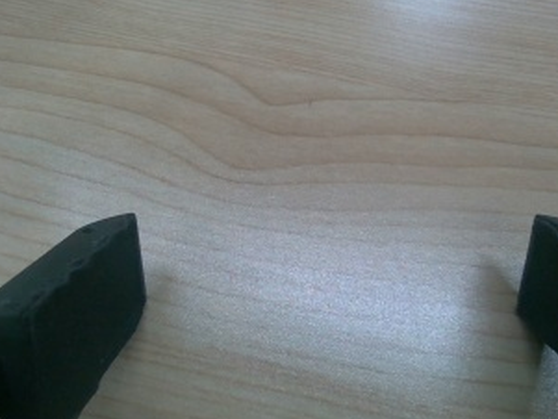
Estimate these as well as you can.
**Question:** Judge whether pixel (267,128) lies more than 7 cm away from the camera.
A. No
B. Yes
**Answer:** B

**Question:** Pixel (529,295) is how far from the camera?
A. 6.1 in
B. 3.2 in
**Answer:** B

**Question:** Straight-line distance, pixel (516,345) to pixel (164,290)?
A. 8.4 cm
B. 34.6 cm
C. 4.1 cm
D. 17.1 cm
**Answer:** A

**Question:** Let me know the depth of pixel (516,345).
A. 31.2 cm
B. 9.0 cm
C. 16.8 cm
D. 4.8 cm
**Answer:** B

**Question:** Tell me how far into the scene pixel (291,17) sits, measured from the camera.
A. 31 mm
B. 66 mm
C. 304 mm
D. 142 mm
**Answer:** D

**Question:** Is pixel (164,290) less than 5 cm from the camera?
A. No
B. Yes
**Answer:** A

